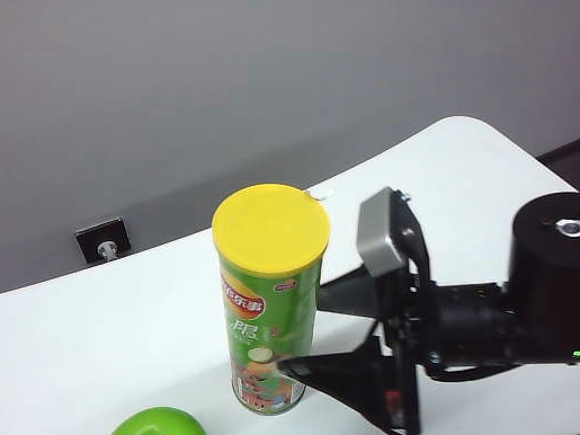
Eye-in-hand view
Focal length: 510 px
Estimate the camera's range to the can. Use millimeters. No need to be exact.

Maybe 302mm.

Can you estimate how wide the can actually is? Use millimeters. No need to be exact.

roughly 61mm

